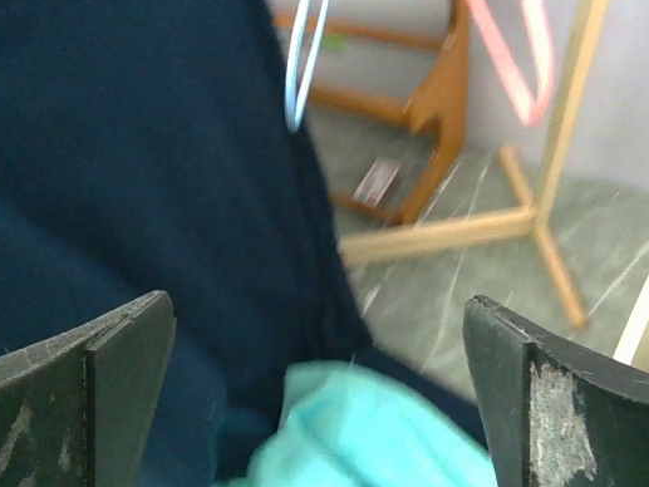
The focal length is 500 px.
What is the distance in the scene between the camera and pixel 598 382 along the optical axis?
7.7cm

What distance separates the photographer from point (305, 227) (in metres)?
0.516

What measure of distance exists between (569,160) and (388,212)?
250 mm

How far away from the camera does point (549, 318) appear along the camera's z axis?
1.720 feet

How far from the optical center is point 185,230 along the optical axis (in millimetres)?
348

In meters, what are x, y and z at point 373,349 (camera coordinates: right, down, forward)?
(0.050, 0.108, 0.504)

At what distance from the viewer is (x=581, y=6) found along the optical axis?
14.43 inches

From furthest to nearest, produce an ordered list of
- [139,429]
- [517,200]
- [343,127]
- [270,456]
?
[343,127] → [517,200] → [270,456] → [139,429]

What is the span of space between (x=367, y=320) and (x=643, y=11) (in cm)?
41.9

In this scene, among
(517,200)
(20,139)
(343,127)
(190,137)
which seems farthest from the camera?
(343,127)

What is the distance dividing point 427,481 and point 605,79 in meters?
0.461

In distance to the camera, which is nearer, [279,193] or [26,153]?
[26,153]

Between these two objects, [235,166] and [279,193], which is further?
[279,193]

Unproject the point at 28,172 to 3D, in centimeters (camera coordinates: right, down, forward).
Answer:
(-13.9, -3.3, 23.3)

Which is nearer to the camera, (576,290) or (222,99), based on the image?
(222,99)

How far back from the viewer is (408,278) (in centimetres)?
58.7

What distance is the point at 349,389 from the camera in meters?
0.462

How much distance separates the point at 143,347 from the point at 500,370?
0.089m

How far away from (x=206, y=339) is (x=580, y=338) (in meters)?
0.377

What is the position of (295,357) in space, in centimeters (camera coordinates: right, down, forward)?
(-2.9, 11.3, 49.3)

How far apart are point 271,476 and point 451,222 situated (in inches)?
14.42

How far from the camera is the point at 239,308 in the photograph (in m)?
0.427

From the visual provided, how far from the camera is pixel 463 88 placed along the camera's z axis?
62.1 cm
